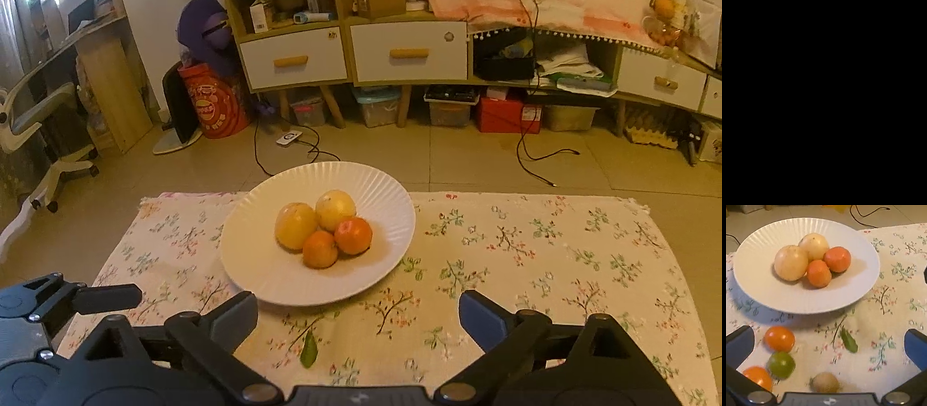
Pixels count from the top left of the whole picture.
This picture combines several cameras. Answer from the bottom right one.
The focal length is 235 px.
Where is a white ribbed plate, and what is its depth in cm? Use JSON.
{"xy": [754, 276], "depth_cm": 31.4}
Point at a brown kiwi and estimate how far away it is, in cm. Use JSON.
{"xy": [825, 382], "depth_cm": 22.2}
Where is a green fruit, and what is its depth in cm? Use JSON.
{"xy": [781, 364], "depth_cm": 23.3}
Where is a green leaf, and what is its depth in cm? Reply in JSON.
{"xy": [849, 341], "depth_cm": 28.0}
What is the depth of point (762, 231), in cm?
37.2
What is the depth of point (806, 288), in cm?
33.4
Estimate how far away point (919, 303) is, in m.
0.327
